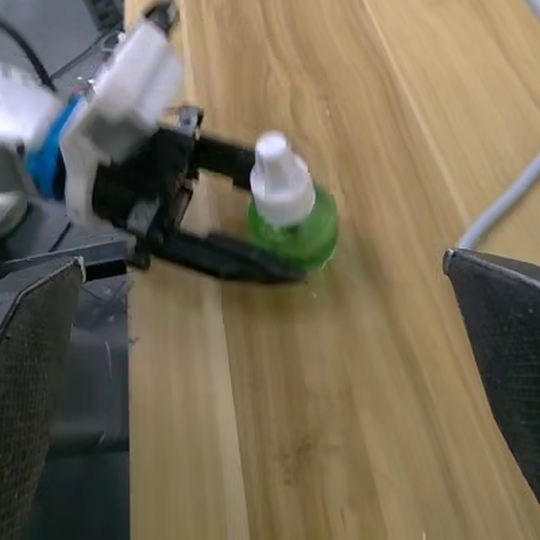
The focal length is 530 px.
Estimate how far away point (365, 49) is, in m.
0.406
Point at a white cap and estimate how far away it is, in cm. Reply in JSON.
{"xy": [282, 188], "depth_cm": 26.4}
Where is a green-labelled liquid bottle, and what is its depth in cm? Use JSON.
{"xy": [292, 212], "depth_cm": 27.3}
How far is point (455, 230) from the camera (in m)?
0.306
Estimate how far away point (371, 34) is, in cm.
41.2
